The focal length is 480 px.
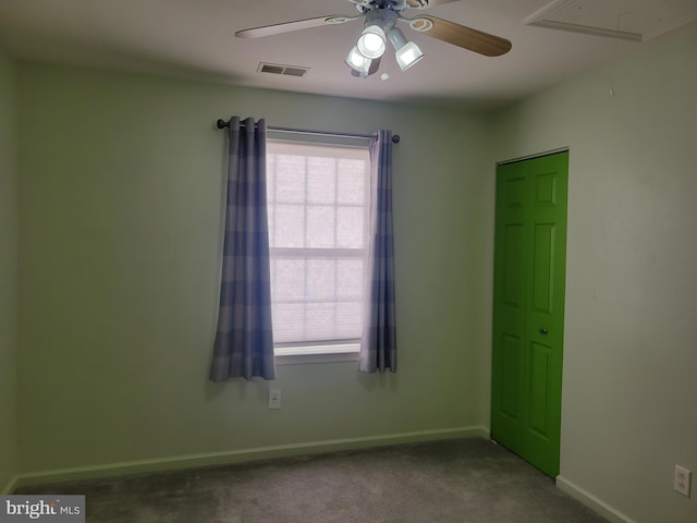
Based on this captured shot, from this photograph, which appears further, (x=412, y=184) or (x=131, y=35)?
(x=412, y=184)

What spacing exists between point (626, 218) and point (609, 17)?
0.96 meters

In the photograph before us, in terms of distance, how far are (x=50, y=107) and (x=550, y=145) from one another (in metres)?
2.91

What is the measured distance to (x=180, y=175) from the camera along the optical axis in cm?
294

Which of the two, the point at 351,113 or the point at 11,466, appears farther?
the point at 351,113

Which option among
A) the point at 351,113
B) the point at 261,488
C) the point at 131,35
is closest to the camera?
the point at 131,35

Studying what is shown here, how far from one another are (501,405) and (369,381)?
3.15 feet

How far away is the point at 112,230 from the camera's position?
2.82 meters

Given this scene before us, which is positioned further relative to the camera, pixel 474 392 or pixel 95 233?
pixel 474 392

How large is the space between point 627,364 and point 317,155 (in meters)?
2.17

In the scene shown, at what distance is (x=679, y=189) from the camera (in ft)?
7.16

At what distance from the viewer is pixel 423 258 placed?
3.44 meters

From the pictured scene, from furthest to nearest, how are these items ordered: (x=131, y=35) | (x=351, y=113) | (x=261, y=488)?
1. (x=351, y=113)
2. (x=261, y=488)
3. (x=131, y=35)

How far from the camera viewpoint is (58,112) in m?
2.72

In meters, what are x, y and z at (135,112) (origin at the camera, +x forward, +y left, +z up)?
(2.85, 1.25, 0.87)

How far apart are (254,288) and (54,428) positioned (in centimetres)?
137

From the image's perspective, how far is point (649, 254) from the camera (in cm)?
232

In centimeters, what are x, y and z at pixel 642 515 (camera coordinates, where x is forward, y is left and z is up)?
(233, -141, -123)

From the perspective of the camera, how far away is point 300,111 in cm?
314

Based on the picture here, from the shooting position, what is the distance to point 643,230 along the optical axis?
7.72 feet

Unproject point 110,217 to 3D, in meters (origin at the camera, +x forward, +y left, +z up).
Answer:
(2.82, 1.39, 0.26)

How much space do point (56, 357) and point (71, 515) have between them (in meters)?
0.85

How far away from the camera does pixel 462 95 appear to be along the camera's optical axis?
10.3 ft
